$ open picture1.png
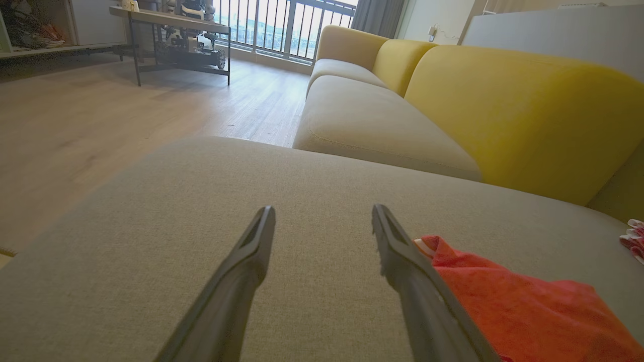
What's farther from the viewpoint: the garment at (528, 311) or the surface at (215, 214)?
surface at (215, 214)
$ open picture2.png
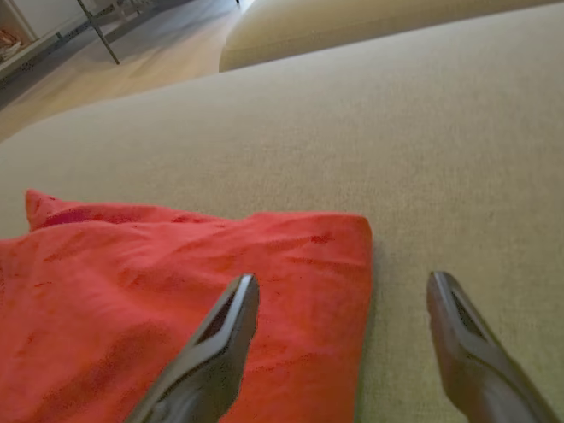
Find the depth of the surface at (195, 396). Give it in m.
0.08
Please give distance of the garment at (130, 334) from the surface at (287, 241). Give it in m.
0.07
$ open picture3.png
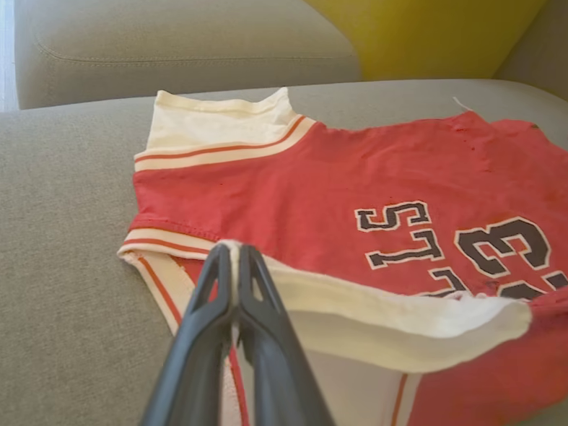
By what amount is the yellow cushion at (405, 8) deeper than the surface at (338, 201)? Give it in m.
0.38
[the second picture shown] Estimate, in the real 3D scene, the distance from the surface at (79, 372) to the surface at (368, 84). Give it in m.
0.27
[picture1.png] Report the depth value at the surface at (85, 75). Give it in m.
1.66
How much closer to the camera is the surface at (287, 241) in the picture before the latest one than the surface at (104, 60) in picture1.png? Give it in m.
1.90
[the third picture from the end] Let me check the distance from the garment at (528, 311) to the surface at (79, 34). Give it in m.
2.79
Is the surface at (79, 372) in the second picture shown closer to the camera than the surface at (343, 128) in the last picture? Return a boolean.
True
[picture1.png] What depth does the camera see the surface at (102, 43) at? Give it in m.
1.92
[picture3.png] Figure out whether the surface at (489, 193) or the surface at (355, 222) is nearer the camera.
surface at (355, 222)
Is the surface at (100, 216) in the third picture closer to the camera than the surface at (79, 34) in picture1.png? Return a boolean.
True
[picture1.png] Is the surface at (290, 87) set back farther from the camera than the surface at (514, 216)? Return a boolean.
True
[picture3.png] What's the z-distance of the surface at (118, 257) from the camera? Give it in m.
0.20
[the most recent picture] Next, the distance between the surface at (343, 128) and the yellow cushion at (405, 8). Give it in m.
0.45
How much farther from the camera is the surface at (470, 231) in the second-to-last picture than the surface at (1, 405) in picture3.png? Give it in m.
0.05
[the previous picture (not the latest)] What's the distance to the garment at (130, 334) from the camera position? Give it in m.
0.17
